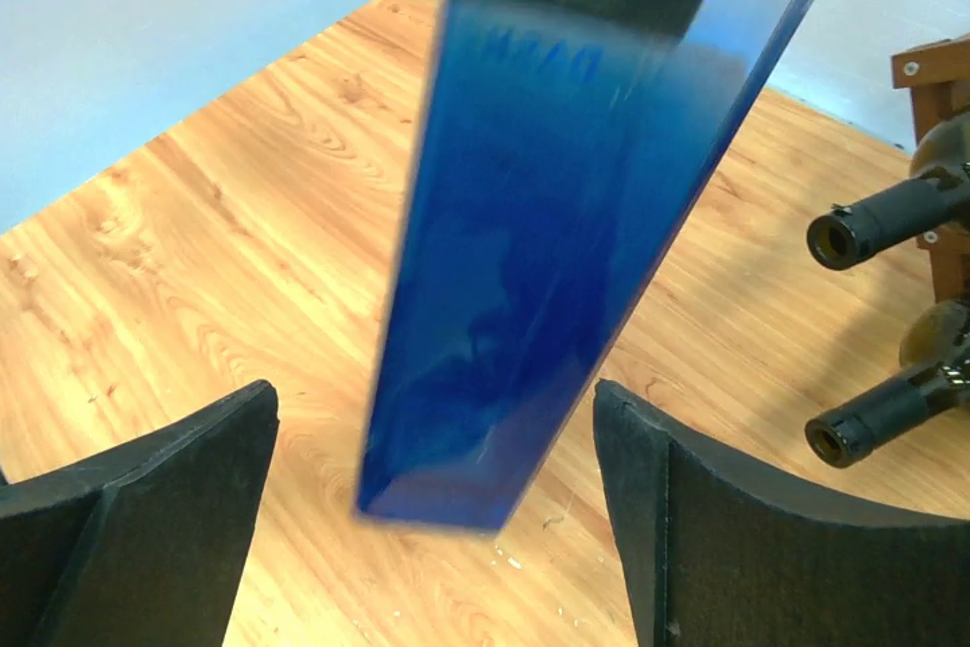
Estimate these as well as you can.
The gripper's remaining advance to be level with the bottle near <967, 343> is 11 centimeters.
To reach the bottle near <967, 343>, the hand has to go right.
